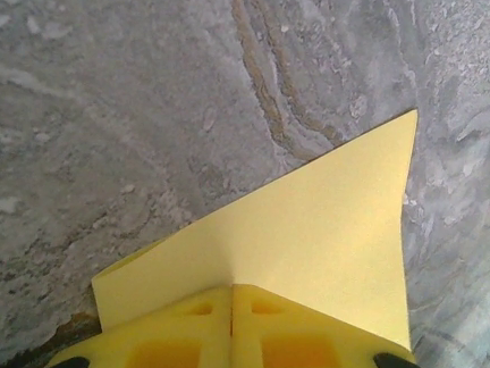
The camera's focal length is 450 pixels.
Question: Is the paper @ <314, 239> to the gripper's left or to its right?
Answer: right

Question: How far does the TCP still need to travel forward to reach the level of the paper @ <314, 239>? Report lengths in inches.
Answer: 0.8

